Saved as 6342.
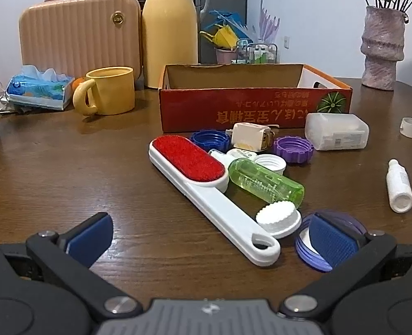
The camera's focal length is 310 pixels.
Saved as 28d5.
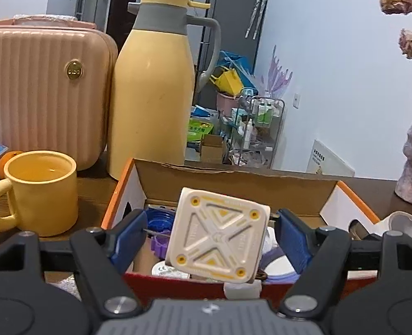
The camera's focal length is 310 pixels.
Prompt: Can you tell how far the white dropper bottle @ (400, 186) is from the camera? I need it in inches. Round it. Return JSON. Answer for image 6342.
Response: {"result_in": 11}

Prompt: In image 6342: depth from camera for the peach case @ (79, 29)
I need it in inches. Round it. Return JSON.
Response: {"result_in": 24}

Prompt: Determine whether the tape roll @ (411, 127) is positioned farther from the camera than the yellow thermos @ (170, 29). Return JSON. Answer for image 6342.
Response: {"result": false}

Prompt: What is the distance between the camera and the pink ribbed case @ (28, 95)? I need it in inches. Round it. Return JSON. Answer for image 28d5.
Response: {"result_in": 16}

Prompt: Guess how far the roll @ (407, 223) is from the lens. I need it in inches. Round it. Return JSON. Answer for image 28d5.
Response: {"result_in": 7}

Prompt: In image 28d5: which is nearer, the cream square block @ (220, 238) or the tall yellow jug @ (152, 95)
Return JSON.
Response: {"result": "cream square block"}

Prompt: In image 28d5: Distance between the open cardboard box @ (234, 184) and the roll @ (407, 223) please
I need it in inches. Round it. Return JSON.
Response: {"result_in": 11}

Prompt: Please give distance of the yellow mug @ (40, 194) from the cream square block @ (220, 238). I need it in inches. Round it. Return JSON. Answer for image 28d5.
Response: {"result_in": 10}

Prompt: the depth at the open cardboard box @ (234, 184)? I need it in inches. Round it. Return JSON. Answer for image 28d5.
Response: {"result_in": 18}

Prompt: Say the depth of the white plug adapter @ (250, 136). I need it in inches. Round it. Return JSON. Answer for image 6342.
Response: {"result_in": 16}

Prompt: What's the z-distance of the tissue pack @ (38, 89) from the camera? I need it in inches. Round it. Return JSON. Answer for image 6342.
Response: {"result_in": 22}

